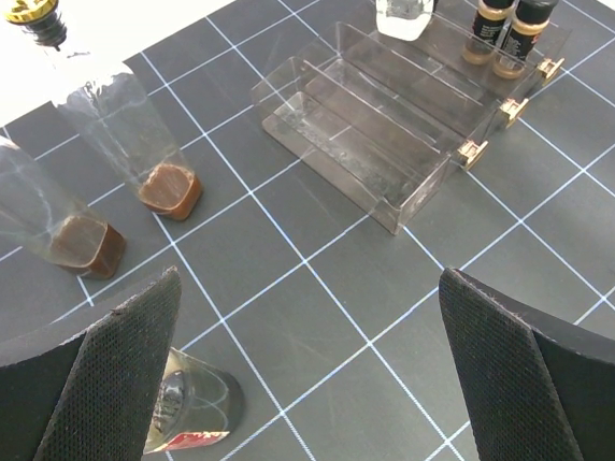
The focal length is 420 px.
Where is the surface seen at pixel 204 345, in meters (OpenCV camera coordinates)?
(-0.102, 0.115, 0.424)

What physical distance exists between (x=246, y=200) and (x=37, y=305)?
251 millimetres

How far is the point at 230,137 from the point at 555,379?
49.6 cm

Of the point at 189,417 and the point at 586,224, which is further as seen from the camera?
the point at 586,224

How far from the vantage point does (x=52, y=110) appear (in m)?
0.574

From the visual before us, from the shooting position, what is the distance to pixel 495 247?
44.1 centimetres

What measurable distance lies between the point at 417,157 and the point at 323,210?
0.392ft

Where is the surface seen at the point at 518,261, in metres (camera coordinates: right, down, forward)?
(0.220, 0.033, 0.432)

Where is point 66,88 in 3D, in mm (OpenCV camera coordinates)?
(-176, -104, 310)

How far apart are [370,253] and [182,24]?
45.2 cm

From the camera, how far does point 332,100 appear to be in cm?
51.5

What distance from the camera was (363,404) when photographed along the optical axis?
388mm

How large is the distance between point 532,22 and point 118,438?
1.773 ft

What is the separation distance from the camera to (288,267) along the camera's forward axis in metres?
0.451

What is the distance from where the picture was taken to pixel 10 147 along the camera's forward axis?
1.041 ft

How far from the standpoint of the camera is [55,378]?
3.09 inches

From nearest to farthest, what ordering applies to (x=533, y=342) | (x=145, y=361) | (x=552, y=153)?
(x=533, y=342)
(x=145, y=361)
(x=552, y=153)

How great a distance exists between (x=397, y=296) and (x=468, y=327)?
311 millimetres

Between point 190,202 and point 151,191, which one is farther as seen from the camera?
point 190,202

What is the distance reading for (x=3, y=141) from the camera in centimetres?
31.6

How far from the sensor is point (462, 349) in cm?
12.8

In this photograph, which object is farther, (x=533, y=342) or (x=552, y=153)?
(x=552, y=153)

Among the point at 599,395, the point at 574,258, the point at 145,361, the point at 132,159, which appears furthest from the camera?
the point at 574,258
